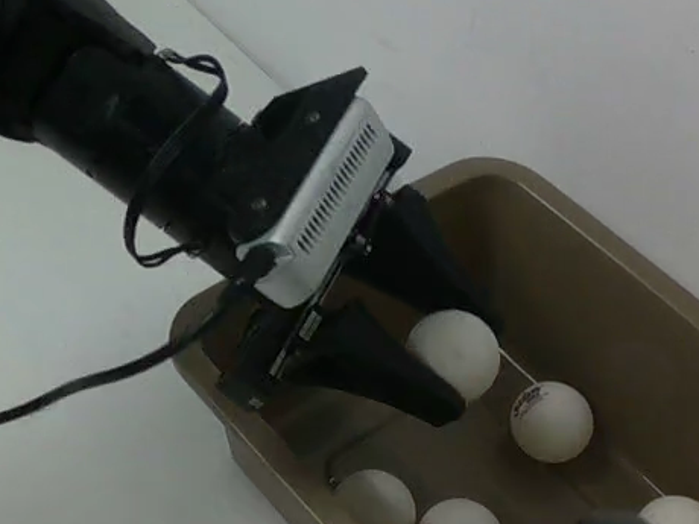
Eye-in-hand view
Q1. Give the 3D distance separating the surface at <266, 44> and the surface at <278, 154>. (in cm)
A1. 38.0 centimeters

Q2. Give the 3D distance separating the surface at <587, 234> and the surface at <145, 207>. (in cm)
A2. 25.9 centimeters

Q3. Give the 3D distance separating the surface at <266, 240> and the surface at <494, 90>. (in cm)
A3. 26.3 centimeters

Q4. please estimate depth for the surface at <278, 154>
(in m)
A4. Maybe 0.531 meters.

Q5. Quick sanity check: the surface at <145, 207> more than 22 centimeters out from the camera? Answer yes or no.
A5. Yes.

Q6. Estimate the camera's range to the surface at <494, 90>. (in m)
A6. Somewhere near 0.749 meters.

